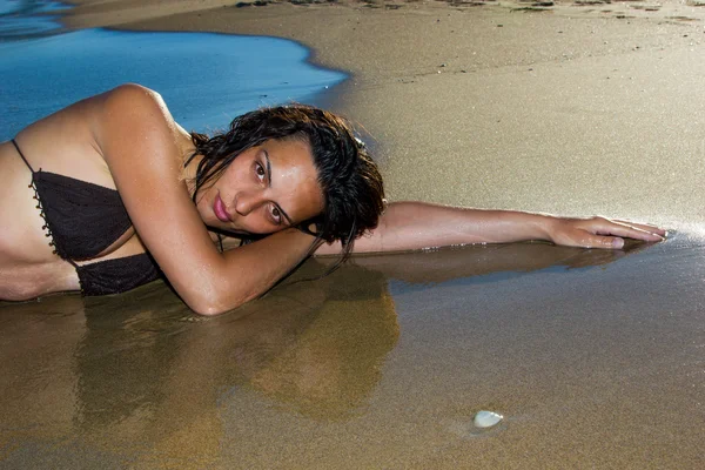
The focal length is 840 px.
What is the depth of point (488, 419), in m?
2.039
